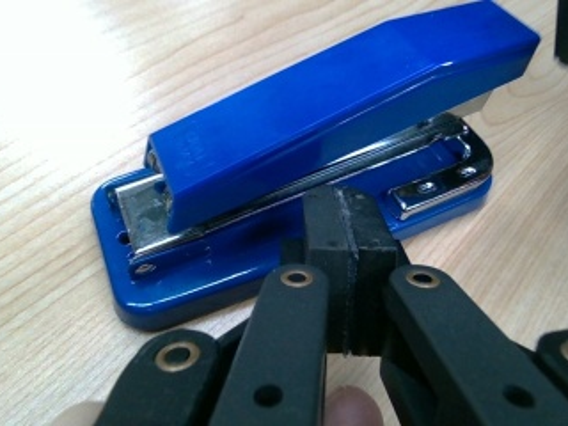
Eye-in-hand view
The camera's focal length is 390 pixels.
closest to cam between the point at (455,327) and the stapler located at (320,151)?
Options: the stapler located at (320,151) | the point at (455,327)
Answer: the point at (455,327)
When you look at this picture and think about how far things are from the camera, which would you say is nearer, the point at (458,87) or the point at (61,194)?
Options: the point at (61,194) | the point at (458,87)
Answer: the point at (458,87)
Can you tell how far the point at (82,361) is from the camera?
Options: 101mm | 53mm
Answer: 101mm
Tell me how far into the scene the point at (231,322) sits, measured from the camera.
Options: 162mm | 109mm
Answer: 109mm
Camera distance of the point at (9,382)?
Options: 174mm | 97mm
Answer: 97mm
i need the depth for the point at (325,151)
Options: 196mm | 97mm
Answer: 97mm
